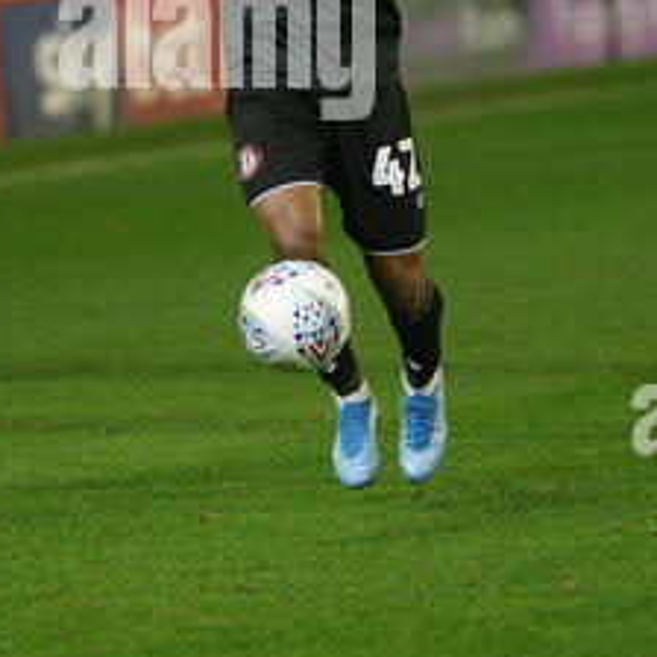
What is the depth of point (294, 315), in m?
9.133
